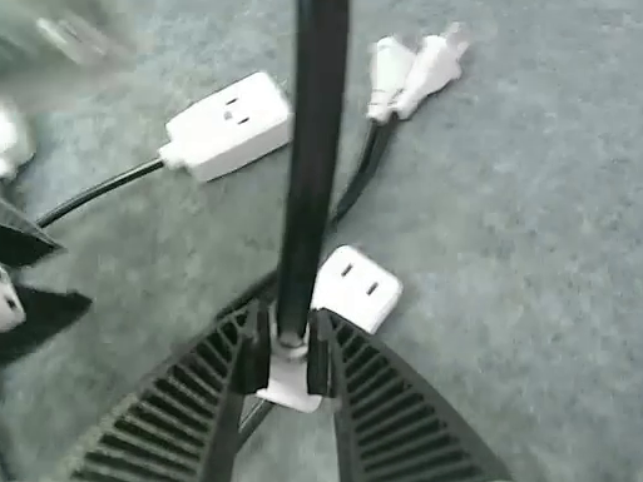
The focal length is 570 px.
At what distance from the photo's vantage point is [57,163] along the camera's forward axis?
0.853 feet

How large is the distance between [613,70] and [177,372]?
0.846ft

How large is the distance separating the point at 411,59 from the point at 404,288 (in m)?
0.113

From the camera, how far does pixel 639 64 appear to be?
0.273 meters

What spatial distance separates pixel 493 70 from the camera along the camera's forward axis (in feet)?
0.899

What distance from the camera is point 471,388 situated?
0.710 feet

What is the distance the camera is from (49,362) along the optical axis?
22.5 centimetres

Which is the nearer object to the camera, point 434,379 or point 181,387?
point 181,387

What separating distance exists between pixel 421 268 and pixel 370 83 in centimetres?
9.7

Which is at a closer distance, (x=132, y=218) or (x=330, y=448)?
(x=330, y=448)

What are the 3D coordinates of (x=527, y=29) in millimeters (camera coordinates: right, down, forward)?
(102, -105, 284)

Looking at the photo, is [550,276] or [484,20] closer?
[550,276]

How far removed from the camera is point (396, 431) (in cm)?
9.3

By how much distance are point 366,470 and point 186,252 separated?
171 mm

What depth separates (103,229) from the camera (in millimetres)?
246

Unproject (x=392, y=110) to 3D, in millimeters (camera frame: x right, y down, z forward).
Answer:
(33, -60, 262)

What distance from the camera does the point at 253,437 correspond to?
21.1 cm
